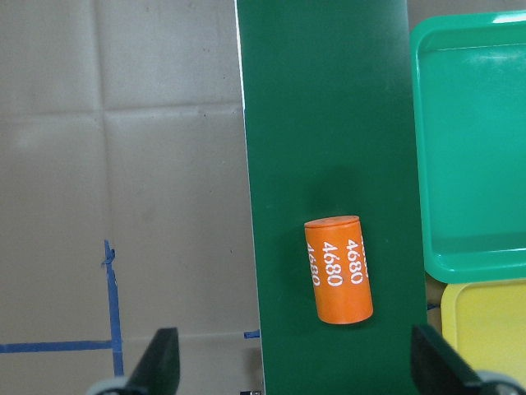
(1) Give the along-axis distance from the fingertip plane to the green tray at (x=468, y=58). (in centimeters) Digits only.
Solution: 25.5
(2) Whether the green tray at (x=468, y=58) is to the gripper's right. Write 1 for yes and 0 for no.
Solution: 1
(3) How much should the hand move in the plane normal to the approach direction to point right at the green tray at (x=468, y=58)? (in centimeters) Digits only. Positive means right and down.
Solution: 20.2, -18.2
